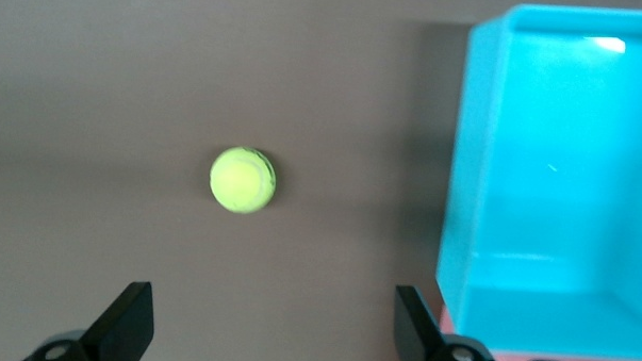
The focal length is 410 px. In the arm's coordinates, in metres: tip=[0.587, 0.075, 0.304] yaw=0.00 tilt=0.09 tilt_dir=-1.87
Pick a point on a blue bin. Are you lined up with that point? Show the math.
Blue bin: at (547, 163)
Going straight down, the gripper lands at: (298, 143)
Offset right in the image ≈ 0.284 m
Offset up in the image ≈ -0.026 m
Image right, in the arm's axes = (cos(yaw), sin(yaw)) = (cos(0.00), sin(0.00)) = (1.000, 0.000)
Image up, in the arm's axes = (-sin(yaw), cos(yaw)) = (0.000, 1.000)
Move = offset right × image right + offset up × image up = 0.284 × (1.000, 0.000) + (-0.026) × (0.000, 1.000) = (0.284, -0.026) m
New position = tip + move = (0.587, 0.075) + (0.284, -0.026) = (0.871, 0.049) m
Length of the move = √(0.284² + (-0.026)²) = 0.285 m
Lined up (within 0.02 m)? 0.285 ≥ 0.02, so no
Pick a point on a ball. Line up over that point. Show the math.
Ball: at (241, 180)
Going straight down, the gripper lands at: (298, 143)
Offset right in the image ≈ -0.057 m
Offset up in the image ≈ -0.027 m
Image right, in the arm's axes = (cos(yaw), sin(yaw)) = (cos(0.00), sin(0.00)) = (1.000, 0.000)
Image up, in the arm's axes = (-sin(yaw), cos(yaw)) = (0.000, 1.000)
Move = offset right × image right + offset up × image up = -0.057 × (1.000, 0.000) + (-0.027) × (0.000, 1.000) = (-0.057, -0.027) m
New position = tip + move = (0.587, 0.075) + (-0.057, -0.027) = (0.530, 0.048) m
Length of the move = √((-0.057)² + (-0.027)²) = 0.063 m
Lined up before moving (within 0.02 m)? 0.063 ≥ 0.02, so no
